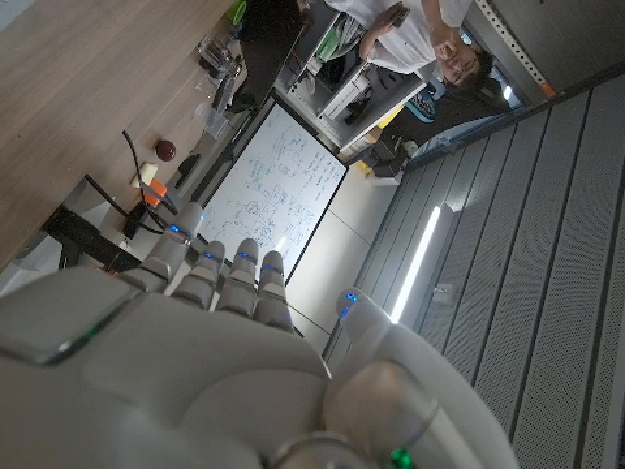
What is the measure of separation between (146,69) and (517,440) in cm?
160.6

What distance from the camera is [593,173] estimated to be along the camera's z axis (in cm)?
157.2

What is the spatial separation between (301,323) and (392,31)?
1920 millimetres

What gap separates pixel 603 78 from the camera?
1.85 m

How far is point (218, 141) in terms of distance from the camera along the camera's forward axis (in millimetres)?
1962

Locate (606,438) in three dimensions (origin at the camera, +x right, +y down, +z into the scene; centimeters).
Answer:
(94.9, 61.6, 101.6)

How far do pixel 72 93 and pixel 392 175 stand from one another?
8.094ft

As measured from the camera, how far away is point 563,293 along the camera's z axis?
1.35 metres

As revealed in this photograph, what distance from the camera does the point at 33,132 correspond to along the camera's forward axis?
26.0 centimetres

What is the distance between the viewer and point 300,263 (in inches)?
95.18

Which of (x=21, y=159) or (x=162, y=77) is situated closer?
(x=21, y=159)

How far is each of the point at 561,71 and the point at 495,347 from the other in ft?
5.34

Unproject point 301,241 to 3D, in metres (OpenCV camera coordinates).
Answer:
(-0.096, 0.054, 2.208)

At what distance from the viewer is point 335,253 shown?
8.499ft

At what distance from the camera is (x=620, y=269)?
1.26 meters

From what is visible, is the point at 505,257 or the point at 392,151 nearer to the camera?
the point at 505,257

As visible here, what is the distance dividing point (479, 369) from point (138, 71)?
1681 mm

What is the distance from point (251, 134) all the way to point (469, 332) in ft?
5.85

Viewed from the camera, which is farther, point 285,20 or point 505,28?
point 505,28

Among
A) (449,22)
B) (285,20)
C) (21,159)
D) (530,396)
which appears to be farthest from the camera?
(449,22)

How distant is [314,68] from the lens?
2155 millimetres

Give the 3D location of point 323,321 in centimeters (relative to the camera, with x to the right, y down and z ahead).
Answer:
(8.2, 69.1, 247.9)

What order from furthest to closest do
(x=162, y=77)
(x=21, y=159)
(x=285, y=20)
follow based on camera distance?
(x=285, y=20) > (x=162, y=77) > (x=21, y=159)
